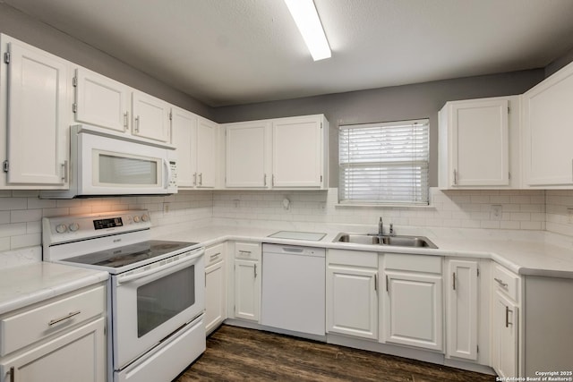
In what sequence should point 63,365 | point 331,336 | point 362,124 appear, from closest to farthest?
point 63,365 < point 331,336 < point 362,124

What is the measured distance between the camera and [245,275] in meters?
2.57

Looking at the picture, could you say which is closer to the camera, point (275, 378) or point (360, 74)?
point (275, 378)

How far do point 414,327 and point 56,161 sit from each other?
8.83ft

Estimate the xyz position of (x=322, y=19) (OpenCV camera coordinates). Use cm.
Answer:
(23, -110, 170)

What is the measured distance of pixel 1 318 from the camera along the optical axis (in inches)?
42.4

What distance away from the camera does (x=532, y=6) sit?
157cm

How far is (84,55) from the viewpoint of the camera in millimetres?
1964

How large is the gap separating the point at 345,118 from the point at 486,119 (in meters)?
1.26

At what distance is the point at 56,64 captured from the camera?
152 centimetres

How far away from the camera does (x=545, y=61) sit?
220cm

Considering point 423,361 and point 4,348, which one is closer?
point 4,348

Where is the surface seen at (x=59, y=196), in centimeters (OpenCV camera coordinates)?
(-139, 3, 163)

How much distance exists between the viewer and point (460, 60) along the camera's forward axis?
2.20 metres

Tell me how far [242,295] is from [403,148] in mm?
2211

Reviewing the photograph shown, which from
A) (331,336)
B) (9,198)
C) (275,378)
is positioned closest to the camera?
(9,198)

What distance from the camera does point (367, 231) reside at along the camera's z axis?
2.79 metres

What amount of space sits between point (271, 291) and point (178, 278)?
35.2 inches

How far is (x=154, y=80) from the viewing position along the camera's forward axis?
257 cm

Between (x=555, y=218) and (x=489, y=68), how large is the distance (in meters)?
1.38

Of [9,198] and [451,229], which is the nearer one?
[9,198]

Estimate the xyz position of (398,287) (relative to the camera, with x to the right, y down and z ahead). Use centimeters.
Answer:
(90, 77, 211)

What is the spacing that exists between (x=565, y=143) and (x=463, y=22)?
1.00 metres
